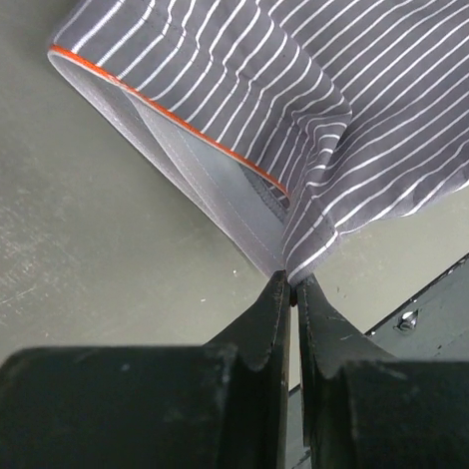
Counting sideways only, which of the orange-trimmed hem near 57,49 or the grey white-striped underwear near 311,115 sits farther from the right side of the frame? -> the orange-trimmed hem
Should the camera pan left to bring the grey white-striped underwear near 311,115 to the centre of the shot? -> no
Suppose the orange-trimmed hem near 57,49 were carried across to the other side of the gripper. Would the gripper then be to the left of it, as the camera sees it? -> yes
